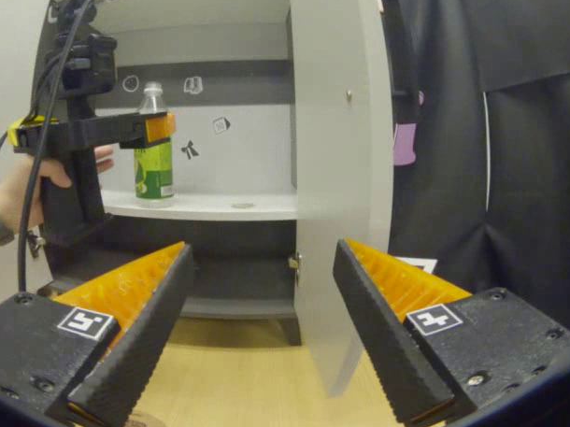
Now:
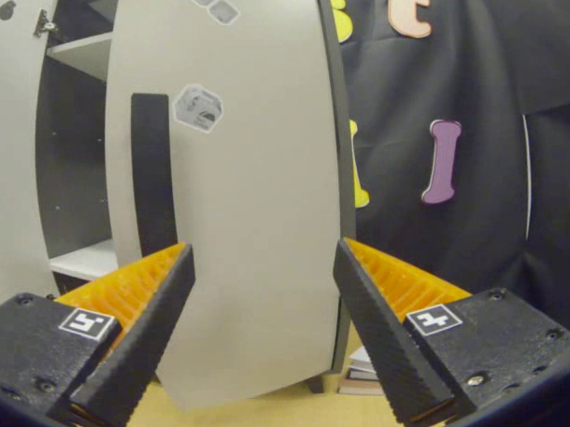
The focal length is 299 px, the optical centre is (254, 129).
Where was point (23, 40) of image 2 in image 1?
out of view
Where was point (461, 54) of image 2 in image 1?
[428, 33]
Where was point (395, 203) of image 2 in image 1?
hidden
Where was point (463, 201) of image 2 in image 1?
[422, 171]
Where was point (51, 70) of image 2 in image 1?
[54, 12]
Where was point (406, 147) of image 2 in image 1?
hidden
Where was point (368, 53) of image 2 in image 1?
hidden
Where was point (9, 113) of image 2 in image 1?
[14, 45]
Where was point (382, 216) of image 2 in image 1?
hidden
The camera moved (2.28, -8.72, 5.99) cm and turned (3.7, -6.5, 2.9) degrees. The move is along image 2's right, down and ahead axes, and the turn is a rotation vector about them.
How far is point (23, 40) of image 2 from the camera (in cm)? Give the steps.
In image 1: out of view, so can't triangulate
Estimated depth ~ 37.4 cm
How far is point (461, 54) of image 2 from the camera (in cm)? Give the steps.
In image 1: (428, 33)
Lens distortion: too large to triangulate
Estimated depth ~ 78.9 cm
